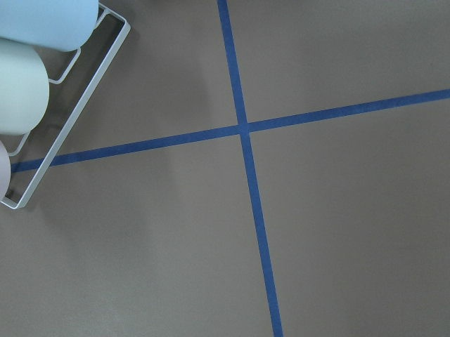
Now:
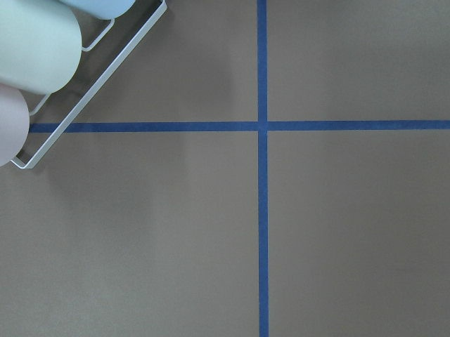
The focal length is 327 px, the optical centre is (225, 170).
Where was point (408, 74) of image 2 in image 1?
[379, 54]
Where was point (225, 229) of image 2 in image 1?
[223, 236]
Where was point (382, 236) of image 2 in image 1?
[379, 218]
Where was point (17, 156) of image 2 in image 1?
[8, 197]
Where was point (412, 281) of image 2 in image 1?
[416, 258]
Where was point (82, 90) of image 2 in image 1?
[61, 122]
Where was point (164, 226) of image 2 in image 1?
[163, 242]
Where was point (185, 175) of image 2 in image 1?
[176, 189]
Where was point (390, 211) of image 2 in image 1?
[383, 192]
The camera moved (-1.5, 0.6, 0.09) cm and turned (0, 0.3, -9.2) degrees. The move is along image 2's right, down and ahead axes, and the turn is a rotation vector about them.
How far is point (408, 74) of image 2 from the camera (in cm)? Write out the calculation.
Same point in image 1: (379, 54)
Lens distortion: small
Corrected for the turn = (379, 54) rotated by (0, -0.3, 9.2) degrees = (393, 80)
Disparity in x = 393 - 408 = -15 px
Pixels from centre = 393 - 225 = 168 px
Depth = (focal length * move right - pixels from centre * move ahead) / disparity = (327 * (-1.5) - 168 * 0.09) / (-15) = (-490.5 - 15.12) / (-15) = -505.62 / (-15) = 33.7 cm
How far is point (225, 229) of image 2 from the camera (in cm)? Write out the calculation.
Same point in image 1: (223, 236)
Lens distortion: small
Corrected for the turn = (223, 236) rotated by (0, -0.3, 9.2) degrees = (211, 235)
Disparity in x = 211 - 225 = -14 px
Pixels from centre = 211 - 225 = -14 px
Depth = (focal length * move right - pixels from centre * move ahead) / disparity = (327 * (-1.5) - (-14) * 0.09) / (-14) = (-490.5 - (-1.26)) / (-14) = -489.24 / (-14) = 34.9 cm
